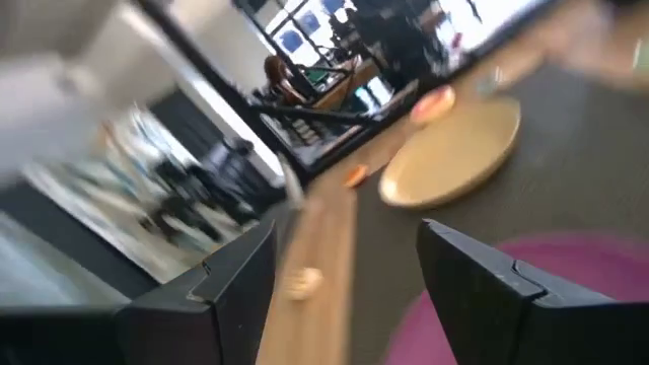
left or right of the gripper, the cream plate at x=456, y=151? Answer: right
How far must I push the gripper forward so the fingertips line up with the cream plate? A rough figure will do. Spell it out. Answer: three hundred thirty-five millimetres
